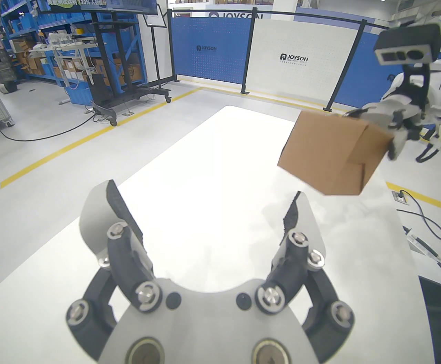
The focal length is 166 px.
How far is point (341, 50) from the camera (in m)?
2.024
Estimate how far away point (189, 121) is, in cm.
202.1
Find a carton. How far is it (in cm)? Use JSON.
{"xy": [332, 155], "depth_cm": 17.8}
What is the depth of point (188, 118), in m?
2.080
